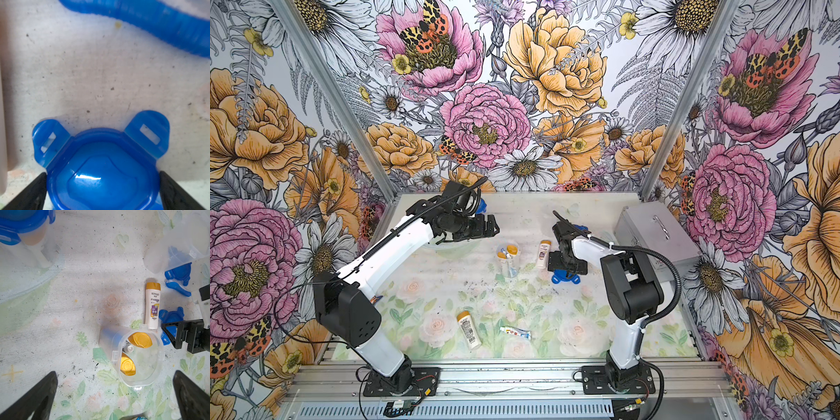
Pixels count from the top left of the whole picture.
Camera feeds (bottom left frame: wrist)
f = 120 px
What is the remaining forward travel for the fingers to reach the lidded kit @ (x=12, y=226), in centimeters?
about 7.2 cm

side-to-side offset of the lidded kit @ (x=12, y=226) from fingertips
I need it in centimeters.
9.9 cm to the left

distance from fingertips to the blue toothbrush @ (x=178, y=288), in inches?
about 13.9 in

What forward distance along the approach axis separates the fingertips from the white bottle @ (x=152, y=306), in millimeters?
about 226 mm

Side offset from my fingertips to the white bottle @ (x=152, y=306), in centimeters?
9.7 cm to the right

